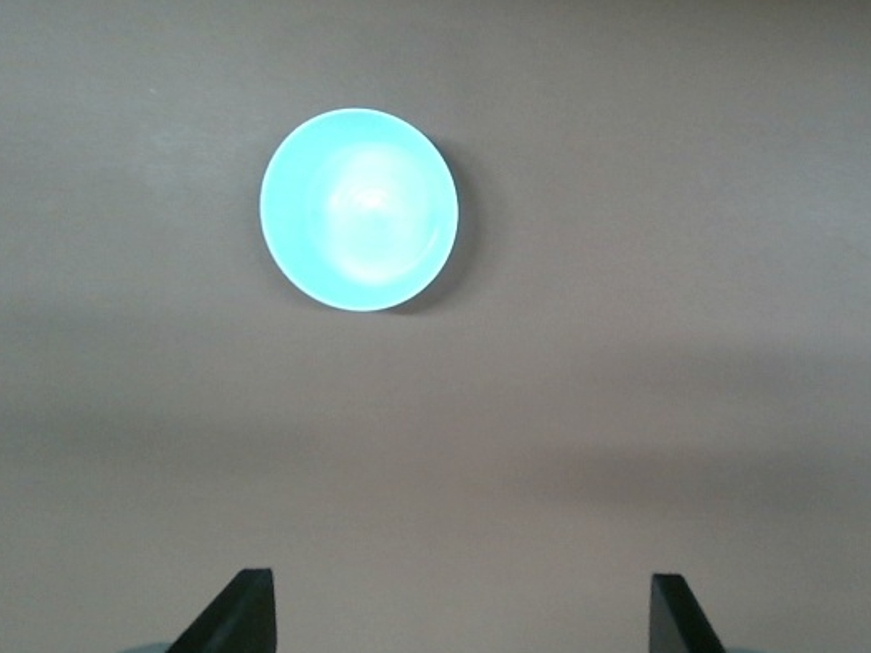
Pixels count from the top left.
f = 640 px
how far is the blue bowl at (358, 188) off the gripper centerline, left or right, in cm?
left by 8.6 cm
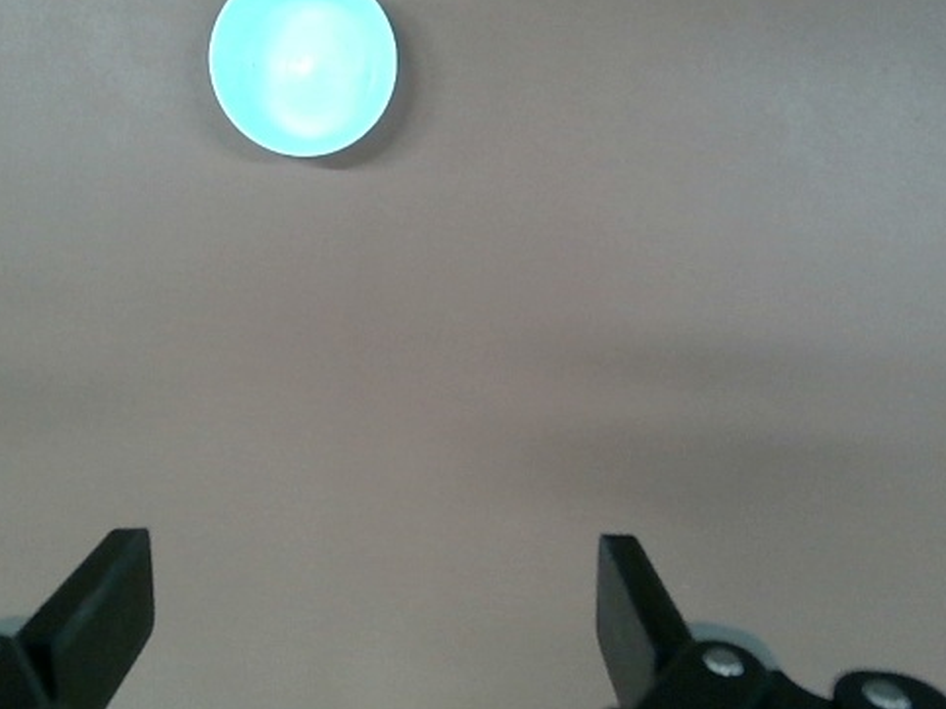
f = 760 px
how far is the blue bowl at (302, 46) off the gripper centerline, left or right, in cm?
left by 7.4 cm
